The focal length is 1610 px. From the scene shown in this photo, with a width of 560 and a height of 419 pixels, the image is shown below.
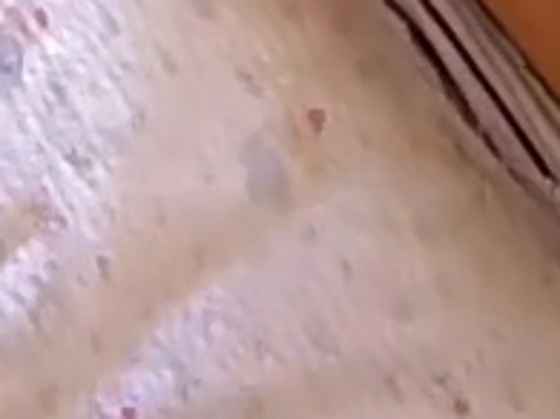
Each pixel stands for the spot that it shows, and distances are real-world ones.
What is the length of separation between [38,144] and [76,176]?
0.025m

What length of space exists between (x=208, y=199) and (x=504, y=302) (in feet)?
0.488

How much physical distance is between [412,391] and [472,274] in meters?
0.062

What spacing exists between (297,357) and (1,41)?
8.51 inches

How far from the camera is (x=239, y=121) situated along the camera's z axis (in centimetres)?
77.3

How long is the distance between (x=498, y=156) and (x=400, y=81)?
80 mm

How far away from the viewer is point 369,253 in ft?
2.463

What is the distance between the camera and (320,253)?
761 millimetres

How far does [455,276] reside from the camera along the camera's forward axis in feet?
2.451

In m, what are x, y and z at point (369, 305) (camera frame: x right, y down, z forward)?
(0.042, 0.045, 0.749)

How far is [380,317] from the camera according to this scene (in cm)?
74.7

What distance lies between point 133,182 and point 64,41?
79mm

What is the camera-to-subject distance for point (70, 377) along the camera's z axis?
2.547 ft

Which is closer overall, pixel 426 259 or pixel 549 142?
pixel 426 259

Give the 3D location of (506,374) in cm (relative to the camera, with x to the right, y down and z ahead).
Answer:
(10.4, 7.5, 73.0)

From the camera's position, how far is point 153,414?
77.0cm

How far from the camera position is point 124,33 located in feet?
2.610

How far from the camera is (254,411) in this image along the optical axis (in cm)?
77.1

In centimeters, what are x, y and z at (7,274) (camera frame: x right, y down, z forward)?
(-13.3, 3.2, 79.3)
